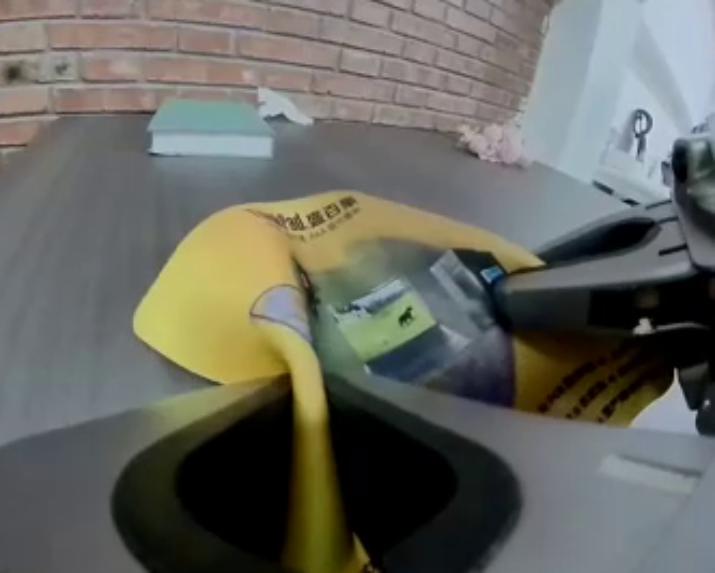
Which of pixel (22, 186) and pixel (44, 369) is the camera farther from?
Measured from the camera, the farther of pixel (22, 186) and pixel (44, 369) is pixel (22, 186).
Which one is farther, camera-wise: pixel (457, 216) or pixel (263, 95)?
Between pixel (457, 216) and pixel (263, 95), the more distant from the lens is pixel (263, 95).
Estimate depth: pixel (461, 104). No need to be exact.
Relative to the camera, pixel (461, 104) sits at a depth of 90 cm.
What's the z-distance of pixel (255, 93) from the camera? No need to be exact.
Seen from the camera, pixel (255, 93) lies at a depth of 58 cm.
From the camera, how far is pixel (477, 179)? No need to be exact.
Pixel (477, 179) lies at roughly 54 cm from the camera.
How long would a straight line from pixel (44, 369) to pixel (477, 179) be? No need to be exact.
Measured in 3D, the distance from pixel (44, 369) to pixel (477, 179) is 60 cm.
